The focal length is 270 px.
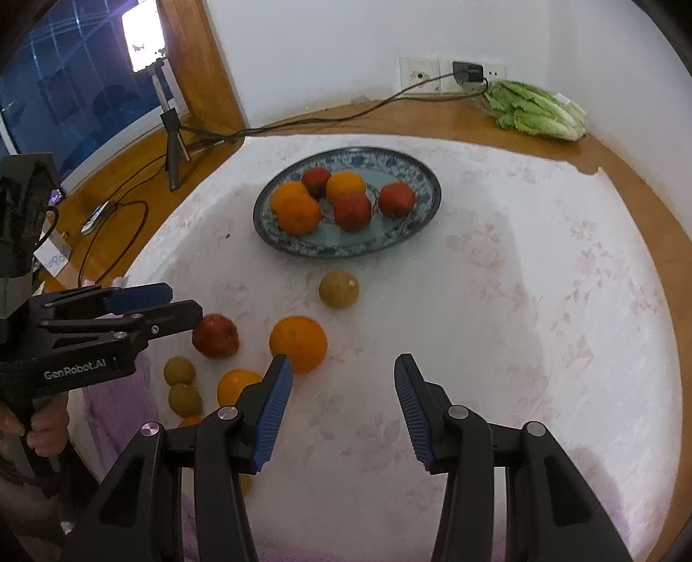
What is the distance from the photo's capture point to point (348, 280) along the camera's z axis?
0.179 metres

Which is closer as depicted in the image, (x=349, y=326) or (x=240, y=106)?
(x=349, y=326)

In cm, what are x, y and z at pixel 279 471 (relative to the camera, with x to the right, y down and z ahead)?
(-3.9, 11.2, 12.9)

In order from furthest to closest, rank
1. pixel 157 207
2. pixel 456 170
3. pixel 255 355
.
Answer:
pixel 157 207 → pixel 456 170 → pixel 255 355

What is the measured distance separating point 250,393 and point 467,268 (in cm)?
17.4

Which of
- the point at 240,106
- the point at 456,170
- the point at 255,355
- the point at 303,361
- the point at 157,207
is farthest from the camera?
the point at 240,106

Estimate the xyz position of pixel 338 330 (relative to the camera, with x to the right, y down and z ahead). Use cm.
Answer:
(-0.5, 3.3, 18.0)

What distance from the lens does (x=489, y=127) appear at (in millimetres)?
355

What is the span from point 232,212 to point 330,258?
0.157 m

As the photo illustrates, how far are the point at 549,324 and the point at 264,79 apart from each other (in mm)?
580

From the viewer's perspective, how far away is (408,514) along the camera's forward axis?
0.104m

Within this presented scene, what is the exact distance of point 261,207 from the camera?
0.250m

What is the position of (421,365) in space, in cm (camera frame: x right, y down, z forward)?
(4.6, 5.1, 15.7)

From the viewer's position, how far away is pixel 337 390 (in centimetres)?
15.6

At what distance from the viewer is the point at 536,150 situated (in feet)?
0.996

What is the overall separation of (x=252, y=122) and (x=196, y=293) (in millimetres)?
427

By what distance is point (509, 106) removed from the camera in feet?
1.128

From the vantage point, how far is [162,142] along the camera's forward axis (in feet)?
1.424

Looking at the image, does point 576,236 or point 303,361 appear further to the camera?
point 576,236

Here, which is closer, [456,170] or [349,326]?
[349,326]

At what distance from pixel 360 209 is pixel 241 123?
427 mm

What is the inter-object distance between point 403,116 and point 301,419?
47.0cm

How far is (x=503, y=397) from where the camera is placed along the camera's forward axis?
0.439 ft
